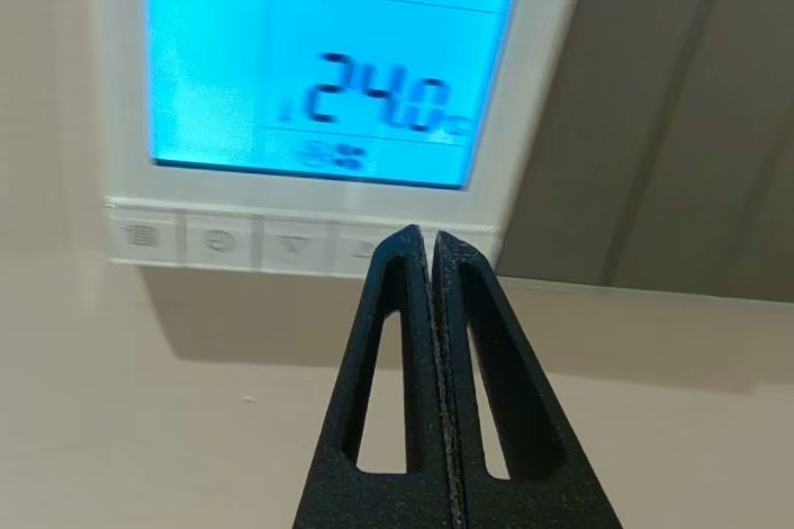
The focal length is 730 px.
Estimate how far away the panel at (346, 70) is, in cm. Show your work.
Actual size ≈ 8.4 cm
Edges: (99, 70), (549, 70)
Size in pixels = 549 − 99 = 450 px
Distance from the camera = focal length × actual size / size in pixels = 730 × 8.4 / 450 = 13.6 cm
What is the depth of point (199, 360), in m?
0.197
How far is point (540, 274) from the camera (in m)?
0.171
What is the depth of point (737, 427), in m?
0.234
